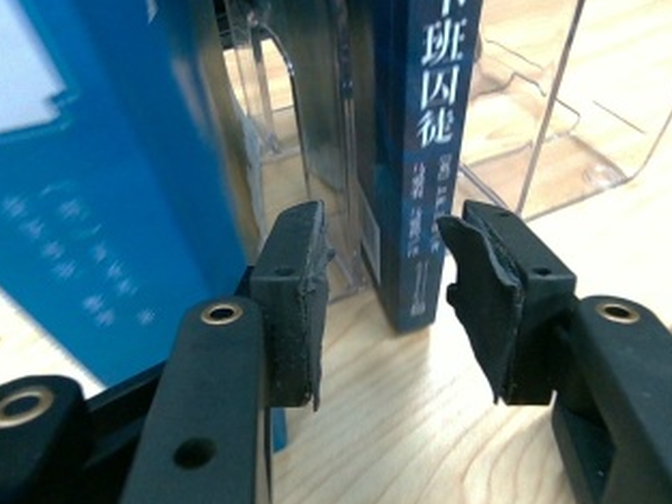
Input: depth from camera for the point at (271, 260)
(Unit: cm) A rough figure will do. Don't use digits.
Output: Eight centimetres
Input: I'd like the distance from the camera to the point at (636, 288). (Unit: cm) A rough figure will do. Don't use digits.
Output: Eighteen centimetres
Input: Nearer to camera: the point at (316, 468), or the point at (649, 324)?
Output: The point at (649, 324)
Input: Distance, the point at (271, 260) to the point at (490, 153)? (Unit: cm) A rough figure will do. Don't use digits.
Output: Nineteen centimetres
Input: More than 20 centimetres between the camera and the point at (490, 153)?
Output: Yep
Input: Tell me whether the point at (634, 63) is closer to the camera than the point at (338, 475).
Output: Nope
